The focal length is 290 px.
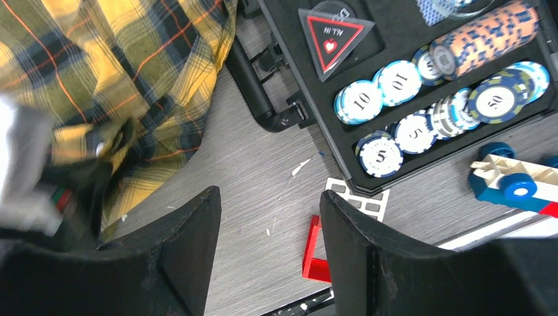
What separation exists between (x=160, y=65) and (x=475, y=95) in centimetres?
30.2

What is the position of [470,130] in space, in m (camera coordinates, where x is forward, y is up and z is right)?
(0.271, 0.030, 0.188)

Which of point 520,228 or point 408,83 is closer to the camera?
point 408,83

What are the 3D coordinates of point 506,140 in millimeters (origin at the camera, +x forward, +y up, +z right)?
(312, 23, 256)

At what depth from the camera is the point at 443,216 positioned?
329mm

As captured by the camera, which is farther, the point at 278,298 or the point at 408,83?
the point at 278,298

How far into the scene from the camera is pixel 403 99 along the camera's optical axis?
27.3 centimetres

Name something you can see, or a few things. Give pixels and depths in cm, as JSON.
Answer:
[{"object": "blue toy", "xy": [513, 184], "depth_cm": 26.1}]

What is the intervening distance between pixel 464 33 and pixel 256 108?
0.649ft

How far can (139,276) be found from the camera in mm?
61

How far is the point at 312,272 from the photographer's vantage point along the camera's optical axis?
1.083 feet

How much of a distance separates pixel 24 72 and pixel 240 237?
33.0 cm

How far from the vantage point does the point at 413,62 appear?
275mm

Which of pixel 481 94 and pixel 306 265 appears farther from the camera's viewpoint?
pixel 306 265

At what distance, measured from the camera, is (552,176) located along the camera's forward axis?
285mm

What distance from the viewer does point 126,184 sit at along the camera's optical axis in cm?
28.9

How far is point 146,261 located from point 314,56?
0.803 feet

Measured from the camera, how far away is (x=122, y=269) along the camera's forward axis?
0.055 m
